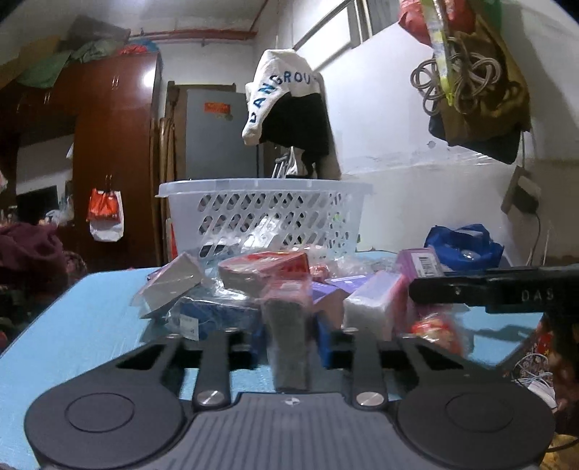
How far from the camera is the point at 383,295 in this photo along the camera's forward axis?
149 mm

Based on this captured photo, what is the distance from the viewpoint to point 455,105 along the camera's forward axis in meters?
0.439

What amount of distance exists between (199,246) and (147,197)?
2147mm

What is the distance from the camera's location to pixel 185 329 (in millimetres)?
194

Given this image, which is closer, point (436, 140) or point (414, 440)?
point (414, 440)

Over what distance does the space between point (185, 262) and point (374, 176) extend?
105.7 cm

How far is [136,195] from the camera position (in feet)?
6.600

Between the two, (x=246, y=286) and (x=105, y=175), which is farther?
(x=105, y=175)

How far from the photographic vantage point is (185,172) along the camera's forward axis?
95.47 inches

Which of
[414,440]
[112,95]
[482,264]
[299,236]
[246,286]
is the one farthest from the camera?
[112,95]

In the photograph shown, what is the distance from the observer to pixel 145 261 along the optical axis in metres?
2.141

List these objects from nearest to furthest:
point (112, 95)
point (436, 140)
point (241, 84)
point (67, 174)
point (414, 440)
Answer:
1. point (414, 440)
2. point (436, 140)
3. point (112, 95)
4. point (67, 174)
5. point (241, 84)

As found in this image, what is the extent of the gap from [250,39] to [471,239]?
319.2 centimetres

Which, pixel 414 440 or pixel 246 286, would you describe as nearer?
pixel 414 440

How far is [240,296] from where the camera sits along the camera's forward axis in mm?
188

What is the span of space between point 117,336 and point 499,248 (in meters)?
0.824

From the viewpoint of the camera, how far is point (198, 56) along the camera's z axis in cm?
232.3

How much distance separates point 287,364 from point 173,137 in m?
2.877

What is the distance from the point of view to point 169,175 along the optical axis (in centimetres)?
239.1

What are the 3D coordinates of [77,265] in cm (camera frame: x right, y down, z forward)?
(-81.2, 3.2, 79.4)

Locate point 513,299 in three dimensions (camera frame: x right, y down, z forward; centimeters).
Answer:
(11.7, 2.2, 10.3)

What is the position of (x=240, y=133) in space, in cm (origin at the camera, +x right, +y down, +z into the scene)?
(-50.8, -127.2, 255.3)

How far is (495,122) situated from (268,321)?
1.938 feet
